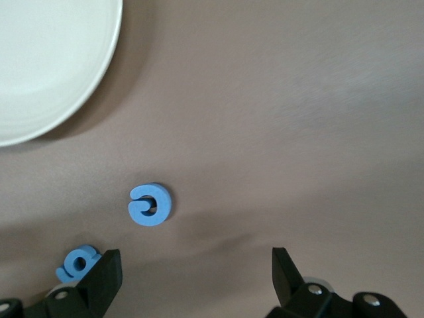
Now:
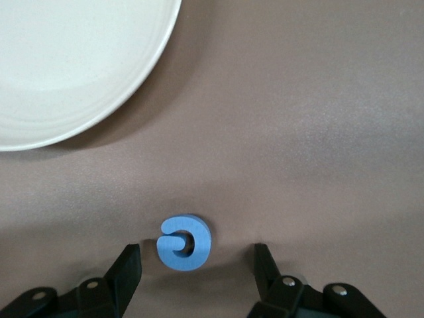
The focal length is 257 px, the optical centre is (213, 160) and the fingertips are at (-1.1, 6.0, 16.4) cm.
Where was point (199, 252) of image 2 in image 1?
[161, 211]
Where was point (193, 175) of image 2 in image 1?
[152, 152]
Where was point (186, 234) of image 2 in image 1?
[150, 198]
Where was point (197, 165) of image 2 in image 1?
[155, 144]
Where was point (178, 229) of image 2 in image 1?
[143, 195]
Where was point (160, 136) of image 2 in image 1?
[122, 122]
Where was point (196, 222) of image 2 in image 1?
[156, 188]
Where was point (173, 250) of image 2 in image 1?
[141, 211]
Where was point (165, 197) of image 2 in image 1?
[132, 171]
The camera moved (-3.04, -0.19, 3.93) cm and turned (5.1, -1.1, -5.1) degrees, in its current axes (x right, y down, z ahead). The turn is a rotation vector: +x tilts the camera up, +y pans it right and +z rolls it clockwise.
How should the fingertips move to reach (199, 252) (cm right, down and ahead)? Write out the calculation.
Match in image 1: (161, 211)
Lens distortion: small
With the camera's turn undone = (161, 211) rotated by (-5.1, 1.1, 5.1) degrees = (160, 230)
Disparity in x = 160 − 199 = -39 px
Pixels from centre = 160 − 213 = -53 px
Depth = (focal length × move right − pixels from centre × move ahead) / disparity = (257 × (-3.04) − (-53) × 3.93) / (-39) = (-781.28 − (-208.29)) / (-39) = -572.99 / (-39) = 14.7 cm
Right of the camera = (x − centre x) × depth / focal length = (199 − 213) × 14.7 / 257 = -0.8 cm
Down from the camera = (y − centre y) × depth / focal length = (252 − 160) × 14.7 / 257 = 5.3 cm
Offset = (right, down, depth) − fingertips = (-0.8, 5.3, 14.7) − (-1.1, 6.0, 16.4) = (0.3, -0.7, -1.7) cm
Would closing now pinch that exact spot? yes
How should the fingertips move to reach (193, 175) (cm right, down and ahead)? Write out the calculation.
Match in image 1: (152, 152)
Lens distortion: small
With the camera's turn undone = (152, 152) rotated by (-5.1, 1.1, 5.1) degrees = (157, 170)
Disparity in x = 157 − 193 = -36 px
Pixels from centre = 157 − 213 = -56 px
Depth = (focal length × move right − pixels from centre × move ahead) / disparity = (257 × (-3.04) − (-56) × 3.93) / (-36) = (-781.28 − (-220.08)) / (-36) = -561.2 / (-36) = 15.6 cm
Right of the camera = (x − centre x) × depth / focal length = (193 − 213) × 15.6 / 257 = -1.2 cm
Down from the camera = (y − centre y) × depth / focal length = (175 − 160) × 15.6 / 257 = 0.9 cm
Offset = (right, down, depth) − fingertips = (-1.2, 0.9, 15.6) − (-1.1, 6.0, 16.4) = (-0.1, -5.1, -0.8) cm
Would closing now pinch that exact spot? no
